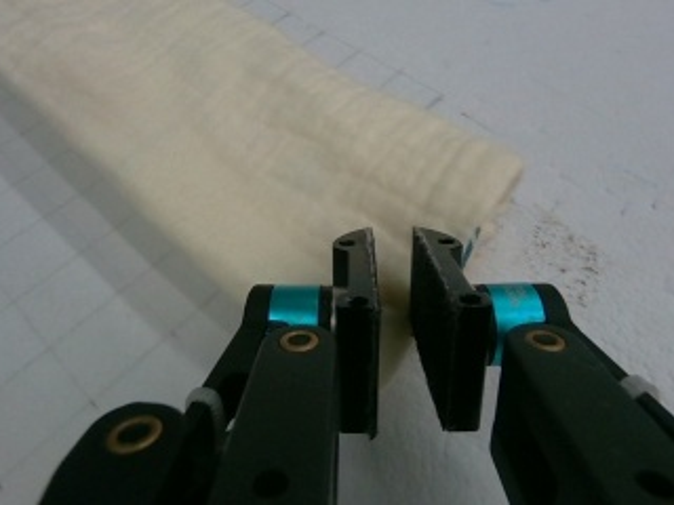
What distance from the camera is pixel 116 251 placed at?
13.1 cm

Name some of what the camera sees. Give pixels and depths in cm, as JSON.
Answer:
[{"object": "cloth", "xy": [215, 116], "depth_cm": 15.2}]

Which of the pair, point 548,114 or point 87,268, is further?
point 548,114

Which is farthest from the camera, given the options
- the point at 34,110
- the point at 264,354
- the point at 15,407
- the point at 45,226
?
the point at 34,110

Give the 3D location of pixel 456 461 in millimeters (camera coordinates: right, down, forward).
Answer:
(26, 46, 100)

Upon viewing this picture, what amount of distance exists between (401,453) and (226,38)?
0.15 meters

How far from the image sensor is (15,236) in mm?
135

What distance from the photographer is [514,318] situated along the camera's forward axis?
0.249ft

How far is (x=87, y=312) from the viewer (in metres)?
0.12

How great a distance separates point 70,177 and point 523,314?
0.14 m

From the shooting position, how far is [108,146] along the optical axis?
150 mm

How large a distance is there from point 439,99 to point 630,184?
6.7 cm

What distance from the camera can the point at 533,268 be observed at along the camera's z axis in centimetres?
12.4

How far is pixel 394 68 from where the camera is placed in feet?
0.56

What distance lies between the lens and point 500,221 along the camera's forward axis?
132 mm

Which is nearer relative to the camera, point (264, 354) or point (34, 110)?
point (264, 354)

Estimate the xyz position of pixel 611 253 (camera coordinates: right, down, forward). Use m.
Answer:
(0.077, 0.000, 0.126)
